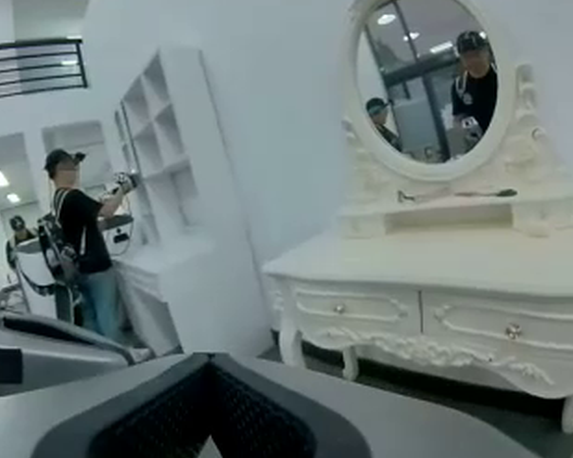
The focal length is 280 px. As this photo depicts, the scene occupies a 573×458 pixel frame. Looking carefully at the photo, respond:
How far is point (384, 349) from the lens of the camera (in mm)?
710

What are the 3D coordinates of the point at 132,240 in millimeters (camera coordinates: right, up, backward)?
(-1444, -120, -2386)

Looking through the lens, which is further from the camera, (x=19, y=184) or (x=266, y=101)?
(x=19, y=184)

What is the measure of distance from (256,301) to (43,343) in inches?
60.99

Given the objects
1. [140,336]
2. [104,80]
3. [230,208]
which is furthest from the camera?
[104,80]

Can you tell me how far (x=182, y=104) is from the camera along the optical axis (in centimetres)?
129.2

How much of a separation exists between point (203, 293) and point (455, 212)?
1.136 m

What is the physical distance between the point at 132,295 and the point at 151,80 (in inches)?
54.93

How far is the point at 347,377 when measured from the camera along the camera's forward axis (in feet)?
4.294

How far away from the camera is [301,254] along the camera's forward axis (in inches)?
37.59

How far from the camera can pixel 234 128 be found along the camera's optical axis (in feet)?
4.528

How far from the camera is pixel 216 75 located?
1341 millimetres

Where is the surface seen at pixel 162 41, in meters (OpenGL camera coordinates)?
(-0.786, 1.275, -1.530)

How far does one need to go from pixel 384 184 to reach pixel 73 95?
350.0cm

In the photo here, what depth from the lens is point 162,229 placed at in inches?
72.97

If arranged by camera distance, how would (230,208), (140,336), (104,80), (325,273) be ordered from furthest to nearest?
1. (104,80)
2. (140,336)
3. (230,208)
4. (325,273)

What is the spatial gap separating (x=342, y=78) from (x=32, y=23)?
4175 mm

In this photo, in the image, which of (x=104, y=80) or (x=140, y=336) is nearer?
(x=140, y=336)

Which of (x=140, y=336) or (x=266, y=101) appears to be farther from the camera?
(x=140, y=336)

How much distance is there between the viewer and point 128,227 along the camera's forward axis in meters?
2.366

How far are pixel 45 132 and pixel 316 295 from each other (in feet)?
11.321

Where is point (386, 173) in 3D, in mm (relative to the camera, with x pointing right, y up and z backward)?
(347, 186, -961)

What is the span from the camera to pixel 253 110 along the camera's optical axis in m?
1.268
